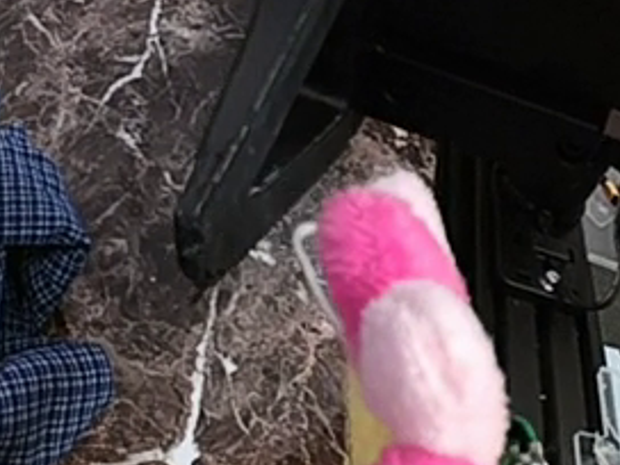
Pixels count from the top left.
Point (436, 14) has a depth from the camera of 16 centimeters.
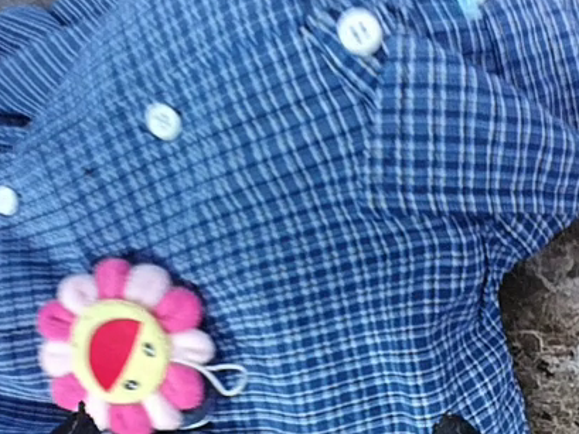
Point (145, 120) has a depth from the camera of 17 centimeters.
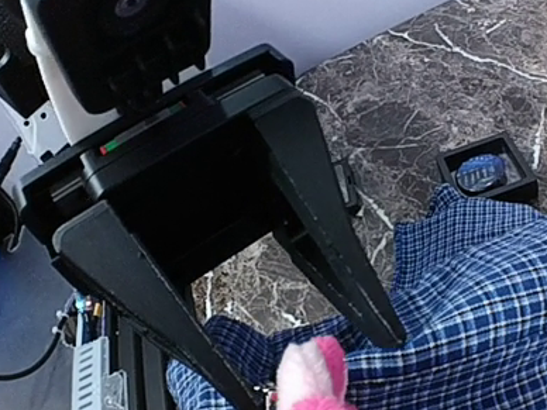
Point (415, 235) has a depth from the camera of 35 centimeters.
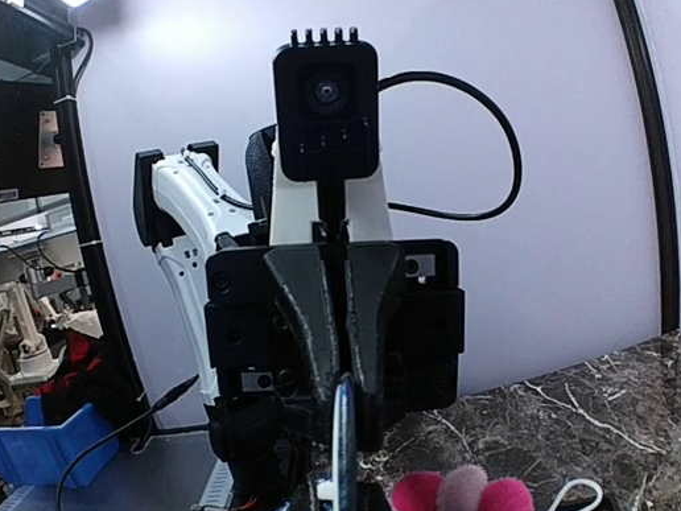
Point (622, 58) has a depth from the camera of 67 centimeters.
